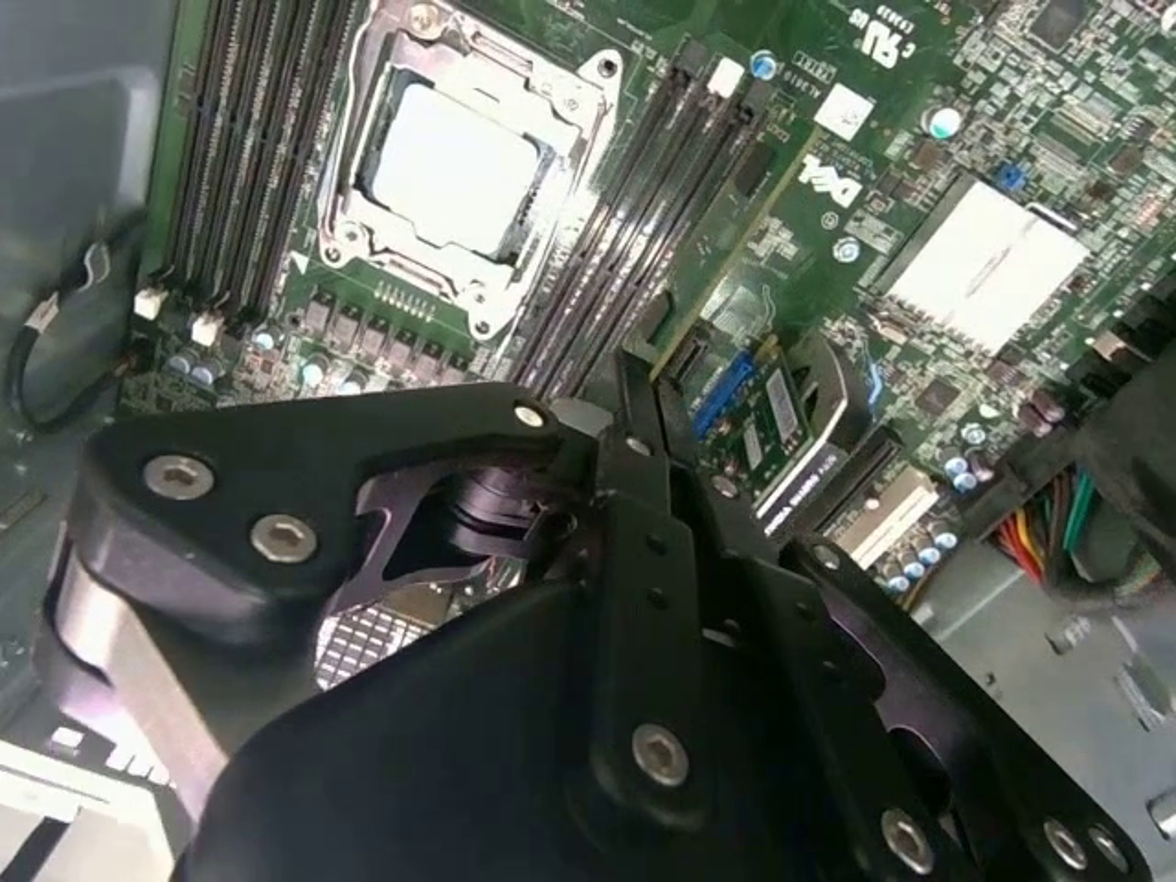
Compute the depth of the silver-topped processor in camera coordinates.
22 cm.

Let's figure out how wide the silver-topped processor is.
4 cm.

